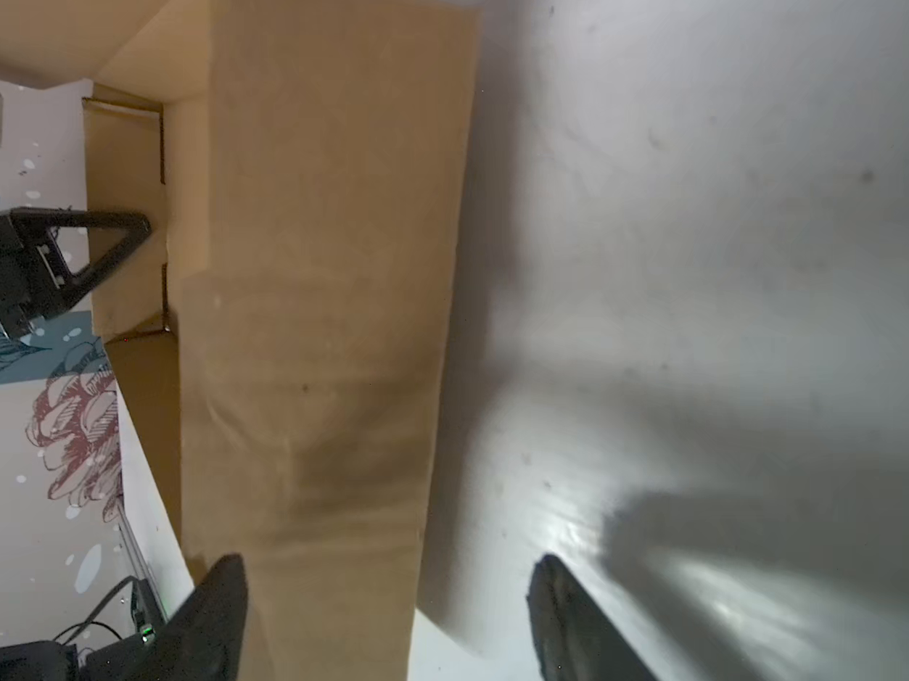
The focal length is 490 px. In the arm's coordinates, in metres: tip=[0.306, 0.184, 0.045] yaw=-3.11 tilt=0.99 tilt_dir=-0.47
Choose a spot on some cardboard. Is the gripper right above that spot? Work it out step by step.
Cardboard: pixel (321, 408)
Where the gripper would land: (516, 524)
Offset right in the image ≈ -0.015 m
Offset up in the image ≈ 0.029 m
Image right, in the arm's axes = (cos(yaw), sin(yaw)) = (cos(-3.11), sin(-3.11)) = (-1.000, -0.032)
Image up, in the arm's axes = (-sin(yaw), cos(yaw)) = (0.032, -1.000)
Move = offset right × image right + offset up × image up = -0.015 × (-1.000, -0.032) + 0.029 × (0.032, -1.000) = (0.016, -0.029) m
New position = tip + move = (0.306, 0.184) + (0.016, -0.029) = (0.322, 0.155) m
Distance to move = √(0.016² + (-0.029)²) = 0.033 m
Lined up (within 0.02 m)? 0.033 ≥ 0.02, so no
